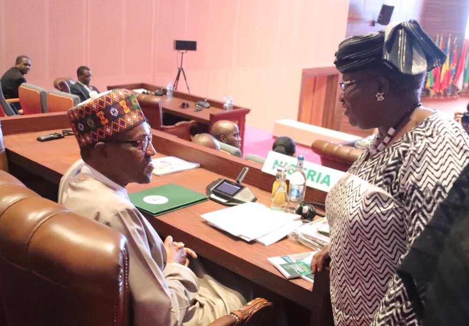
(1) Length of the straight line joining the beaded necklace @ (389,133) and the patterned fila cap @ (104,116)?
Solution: 0.88 m.
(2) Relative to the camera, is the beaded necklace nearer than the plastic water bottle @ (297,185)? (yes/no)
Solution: Yes.
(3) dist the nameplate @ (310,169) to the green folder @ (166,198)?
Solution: 0.56 m.
